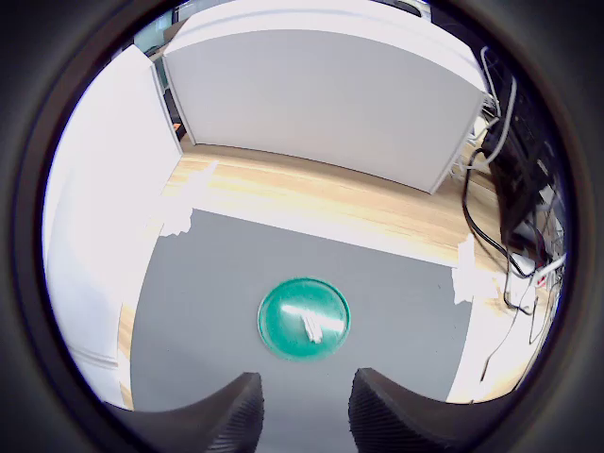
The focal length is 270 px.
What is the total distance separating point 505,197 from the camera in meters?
0.27

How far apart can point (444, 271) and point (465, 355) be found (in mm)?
118

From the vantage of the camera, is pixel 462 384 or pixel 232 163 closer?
pixel 462 384

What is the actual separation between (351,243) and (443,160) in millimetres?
141

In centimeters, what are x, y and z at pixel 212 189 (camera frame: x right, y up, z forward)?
(-11.3, 5.5, 31.0)

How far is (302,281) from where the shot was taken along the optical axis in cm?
25.8

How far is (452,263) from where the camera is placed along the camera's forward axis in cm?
26.5

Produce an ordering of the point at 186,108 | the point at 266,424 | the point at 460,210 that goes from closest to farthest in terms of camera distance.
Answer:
the point at 266,424 < the point at 186,108 < the point at 460,210

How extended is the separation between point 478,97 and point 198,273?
1.112 feet

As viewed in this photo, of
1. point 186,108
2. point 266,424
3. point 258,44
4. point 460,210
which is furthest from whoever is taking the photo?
point 460,210

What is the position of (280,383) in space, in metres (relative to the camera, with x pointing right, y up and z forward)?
(-0.023, -0.145, 0.217)

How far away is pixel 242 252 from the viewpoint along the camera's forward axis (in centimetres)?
27.5

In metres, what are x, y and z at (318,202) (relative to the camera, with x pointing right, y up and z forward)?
(0.015, 0.035, 0.300)

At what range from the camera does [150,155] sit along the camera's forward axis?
0.854ft

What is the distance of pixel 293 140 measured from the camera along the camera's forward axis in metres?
0.29

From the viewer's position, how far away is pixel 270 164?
324mm

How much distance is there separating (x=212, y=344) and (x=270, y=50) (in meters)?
0.29

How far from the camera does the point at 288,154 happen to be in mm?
323

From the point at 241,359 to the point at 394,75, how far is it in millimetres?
296

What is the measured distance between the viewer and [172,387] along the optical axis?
204 mm

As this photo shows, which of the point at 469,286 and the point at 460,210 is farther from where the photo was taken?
the point at 460,210

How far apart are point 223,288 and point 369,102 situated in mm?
232
